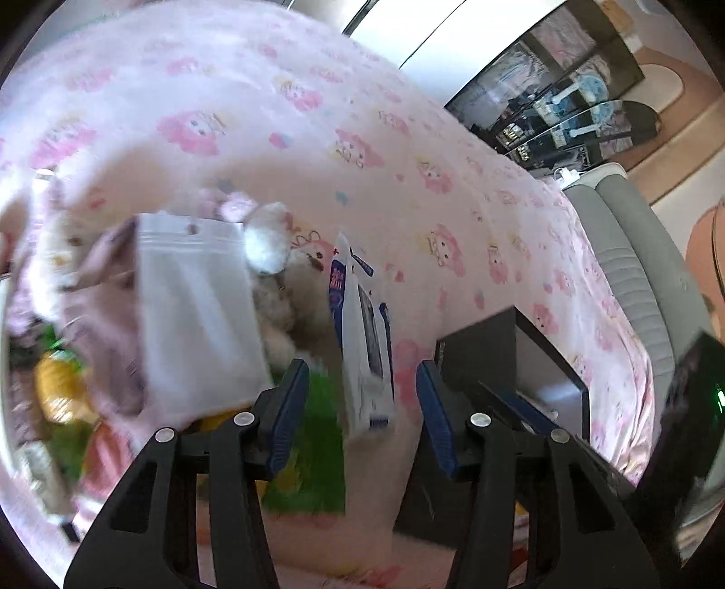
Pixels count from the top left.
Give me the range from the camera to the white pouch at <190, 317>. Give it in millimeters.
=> 130 millimeters
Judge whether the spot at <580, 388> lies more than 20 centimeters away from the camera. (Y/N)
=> Y
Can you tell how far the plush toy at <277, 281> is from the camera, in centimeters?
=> 18.6 centimeters
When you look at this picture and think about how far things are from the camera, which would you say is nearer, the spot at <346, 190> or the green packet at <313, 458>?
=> the green packet at <313, 458>
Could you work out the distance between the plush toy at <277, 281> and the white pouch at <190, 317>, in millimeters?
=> 69 millimeters
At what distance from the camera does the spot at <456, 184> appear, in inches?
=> 19.6 inches
